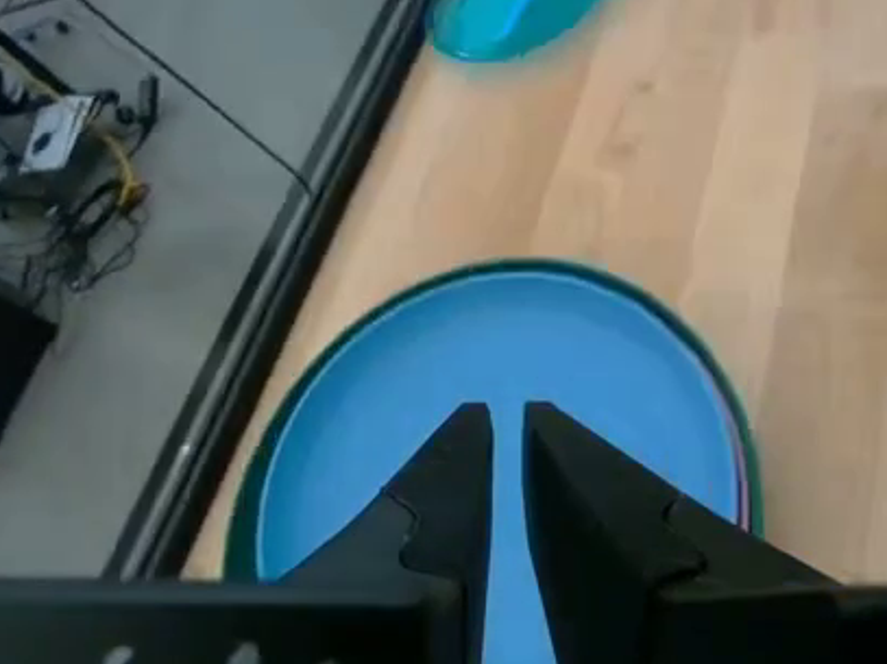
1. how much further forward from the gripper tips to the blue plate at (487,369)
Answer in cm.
About 20.5 cm along the axis.
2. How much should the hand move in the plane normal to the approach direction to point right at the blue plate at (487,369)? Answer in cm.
Go 1.1 cm right and 7.6 cm down.
